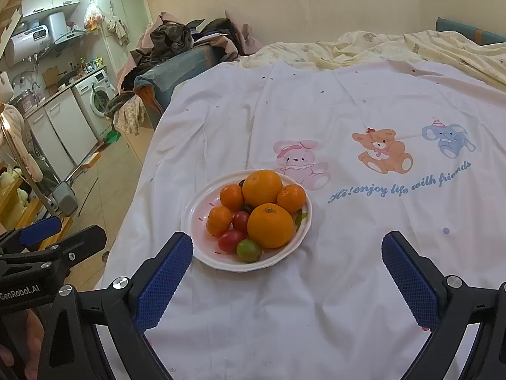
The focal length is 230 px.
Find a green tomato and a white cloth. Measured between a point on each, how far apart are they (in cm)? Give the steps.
Green tomato: pixel (249, 251), depth: about 27.7 cm
White cloth: pixel (324, 320), depth: about 20.7 cm
Difference across the image: about 10.6 cm
Depth difference = 27.7 - 20.7 = 7.0 cm
Distance = sqrt(difference across the image^2 + depth difference^2) = sqrt(10.6^2 + 7.0^2) = 12.7 cm
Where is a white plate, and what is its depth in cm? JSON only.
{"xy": [207, 251], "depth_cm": 29.7}
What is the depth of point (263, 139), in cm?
49.6
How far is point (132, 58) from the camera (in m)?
0.704
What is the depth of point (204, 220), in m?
0.347
